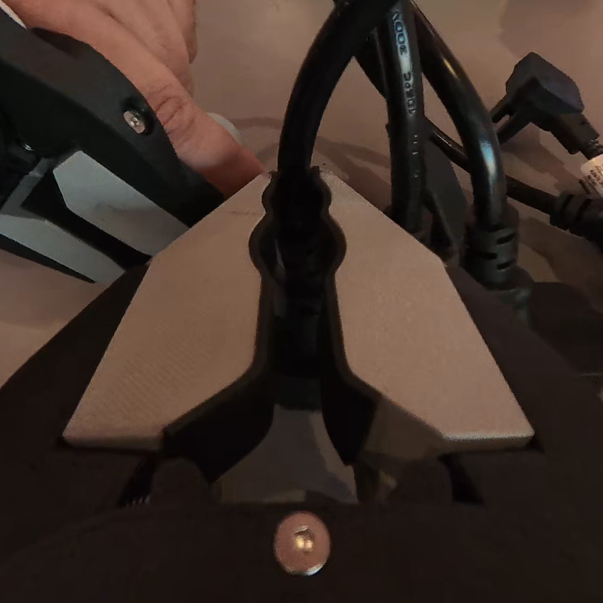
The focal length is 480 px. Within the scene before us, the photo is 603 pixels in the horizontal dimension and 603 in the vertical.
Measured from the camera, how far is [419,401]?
7.2 cm

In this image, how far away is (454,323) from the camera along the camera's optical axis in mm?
84

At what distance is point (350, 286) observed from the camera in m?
0.090

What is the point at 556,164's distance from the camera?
240 mm

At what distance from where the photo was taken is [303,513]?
5.7 centimetres

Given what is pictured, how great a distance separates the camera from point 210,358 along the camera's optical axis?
78 millimetres

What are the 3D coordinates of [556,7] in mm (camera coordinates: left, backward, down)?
(-183, -310, -213)

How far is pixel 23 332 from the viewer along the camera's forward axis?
0.734 feet

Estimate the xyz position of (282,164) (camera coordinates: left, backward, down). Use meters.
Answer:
(0.005, -0.115, -0.036)

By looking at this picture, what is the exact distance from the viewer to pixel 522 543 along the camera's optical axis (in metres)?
0.055

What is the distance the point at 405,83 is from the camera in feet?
0.336

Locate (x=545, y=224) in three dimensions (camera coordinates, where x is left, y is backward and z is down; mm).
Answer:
(-116, -224, -39)
